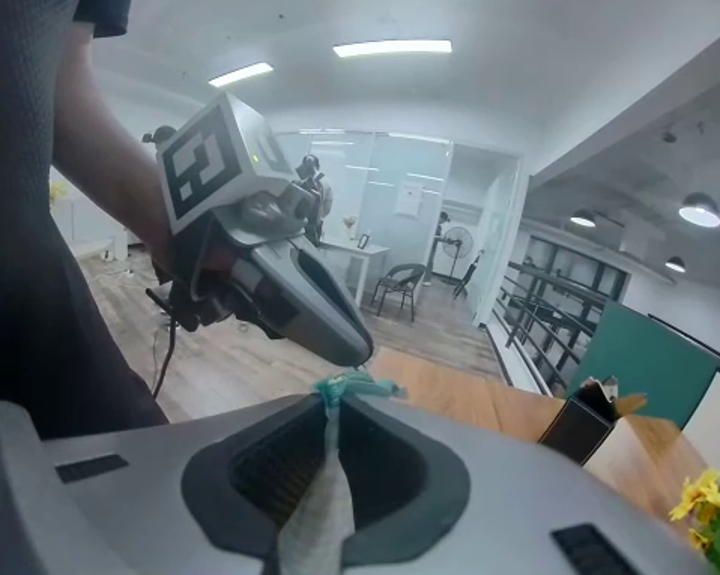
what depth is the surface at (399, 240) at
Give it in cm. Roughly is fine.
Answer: 310 cm.
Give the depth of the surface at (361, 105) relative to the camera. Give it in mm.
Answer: 2787 mm.
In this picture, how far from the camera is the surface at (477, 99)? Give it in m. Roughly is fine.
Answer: 2.32 m.
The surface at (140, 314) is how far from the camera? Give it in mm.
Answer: 1436 mm.
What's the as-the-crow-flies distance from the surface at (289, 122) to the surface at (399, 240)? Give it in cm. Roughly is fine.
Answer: 268 cm.
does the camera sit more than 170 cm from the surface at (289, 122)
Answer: Yes.
